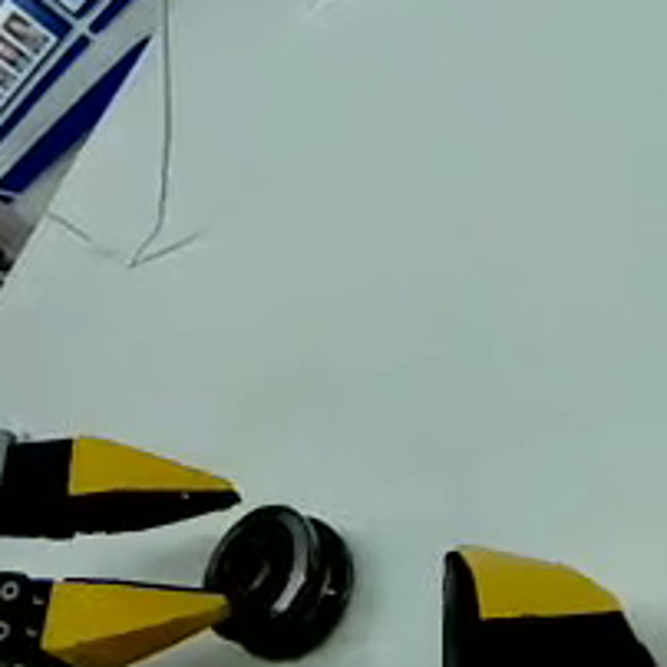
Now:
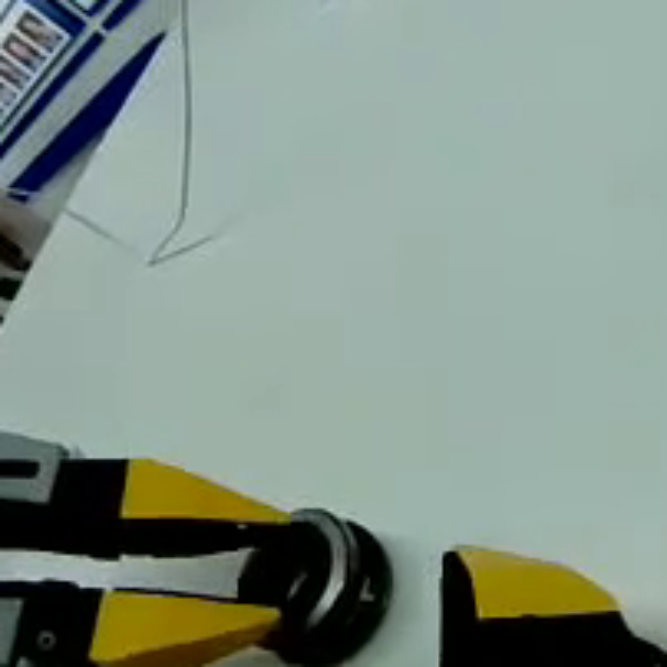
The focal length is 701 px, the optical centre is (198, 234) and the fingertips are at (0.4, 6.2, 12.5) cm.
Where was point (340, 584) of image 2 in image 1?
[302, 578]
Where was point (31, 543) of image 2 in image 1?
out of view
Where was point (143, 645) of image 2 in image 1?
[94, 634]
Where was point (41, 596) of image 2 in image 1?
out of view
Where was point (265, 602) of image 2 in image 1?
[218, 592]
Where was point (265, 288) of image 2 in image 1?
[240, 291]
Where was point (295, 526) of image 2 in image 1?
[261, 523]
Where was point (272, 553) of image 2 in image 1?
[239, 549]
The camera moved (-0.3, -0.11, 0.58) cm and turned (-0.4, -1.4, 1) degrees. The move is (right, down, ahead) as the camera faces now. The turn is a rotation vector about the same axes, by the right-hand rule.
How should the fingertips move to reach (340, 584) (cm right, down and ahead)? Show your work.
Match in image 1: (302, 578)
Lens distortion: too large to triangulate
Depth ≈ 15.2 cm
Right of the camera ≈ 3.4 cm
Down from the camera ≈ 8.5 cm
Offset = (right, down, depth) - fingertips = (3.4, 8.5, 15.2) - (0.4, 6.2, 12.5) = (3.0, 2.3, 2.7) cm
If I closed now, would that point be between the fingertips? no
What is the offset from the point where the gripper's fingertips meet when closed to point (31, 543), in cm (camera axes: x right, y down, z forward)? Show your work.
Match in image 1: out of view, so can't triangulate
Depth ≈ 19.2 cm
Right of the camera ≈ -5.0 cm
Down from the camera ≈ 9.3 cm
Offset = (right, down, depth) - fingertips = (-5.0, 9.3, 19.2) - (0.4, 6.2, 12.5) = (-5.4, 3.1, 6.7) cm
If I closed now, would that point be between the fingertips? no
